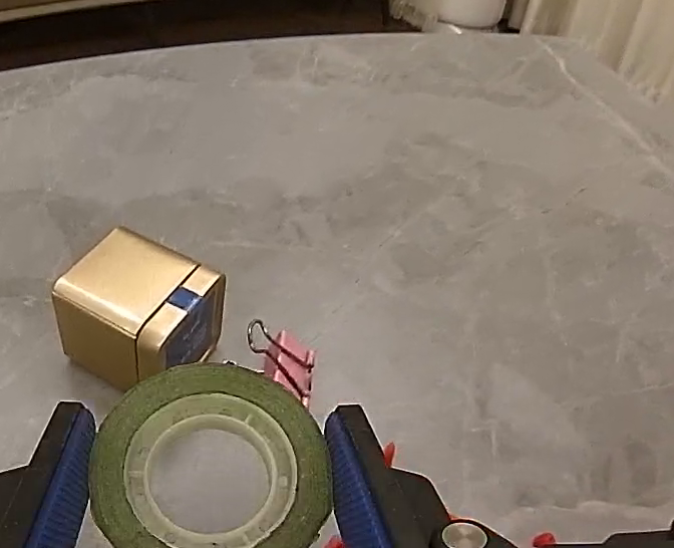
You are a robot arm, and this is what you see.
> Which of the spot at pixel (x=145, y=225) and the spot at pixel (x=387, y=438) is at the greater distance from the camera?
spot at pixel (x=145, y=225)
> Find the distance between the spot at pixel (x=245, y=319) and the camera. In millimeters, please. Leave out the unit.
281
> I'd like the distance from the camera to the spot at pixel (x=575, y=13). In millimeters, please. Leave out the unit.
1737
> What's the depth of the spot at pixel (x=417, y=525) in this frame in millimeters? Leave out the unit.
86
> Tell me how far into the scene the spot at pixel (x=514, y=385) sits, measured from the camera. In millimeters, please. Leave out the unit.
284
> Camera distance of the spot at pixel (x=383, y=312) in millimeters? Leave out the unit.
301
